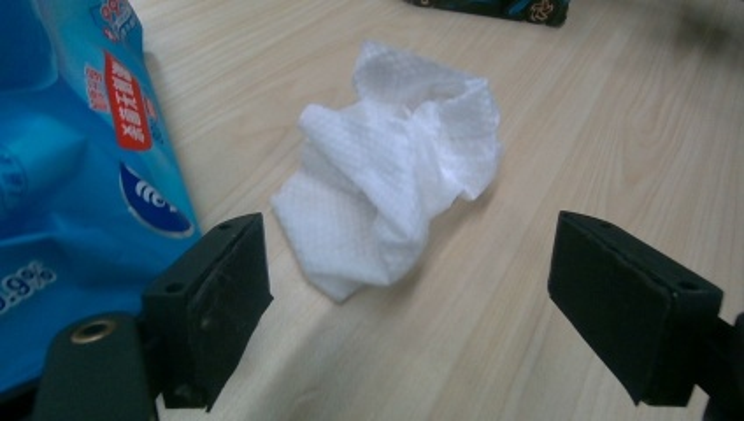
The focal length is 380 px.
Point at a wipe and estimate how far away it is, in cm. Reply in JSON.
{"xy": [400, 153], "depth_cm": 14.2}
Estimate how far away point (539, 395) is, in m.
0.145
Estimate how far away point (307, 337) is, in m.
0.144
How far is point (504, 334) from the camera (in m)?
0.156
